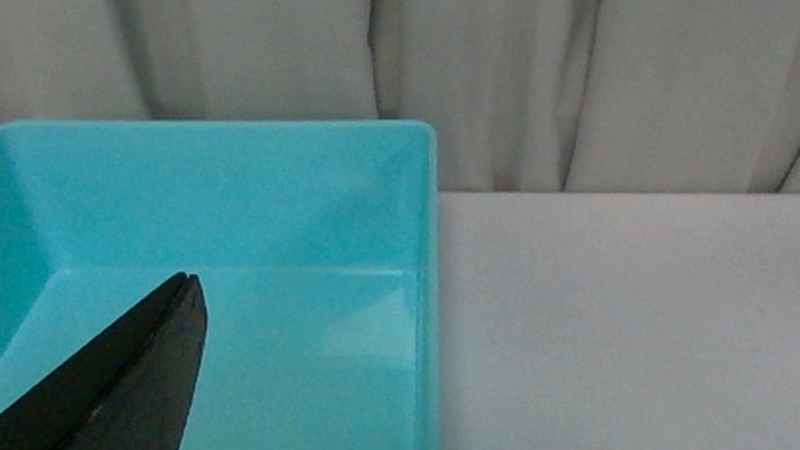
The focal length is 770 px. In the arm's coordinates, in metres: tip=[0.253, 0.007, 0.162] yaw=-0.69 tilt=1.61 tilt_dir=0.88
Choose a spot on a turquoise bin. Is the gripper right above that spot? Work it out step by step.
Turquoise bin: pixel (431, 225)
Going straight down, the gripper lands: below the picture
Gap right in the picture ≈ -0.007 m
Gap up in the picture ≈ 0.211 m
Picture right, in the arm's axes = (cos(yaw), sin(yaw)) = (cos(-0.69), sin(-0.69)) = (0.771, -0.637)
Picture up, in the arm's axes = (-sin(yaw), cos(yaw)) = (0.637, 0.771)
Move = gap right × picture right + gap up × picture up = -0.007 × (0.771, -0.637) + 0.211 × (0.637, 0.771) = (0.129, 0.167) m
Goal = tip + move = (0.253, 0.007) + (0.129, 0.167) = (0.382, 0.174) m
Distance to move = √(0.129² + 0.167²) = 0.211 m
Lined up (within 0.02 m)? 0.211 ≥ 0.02, so no
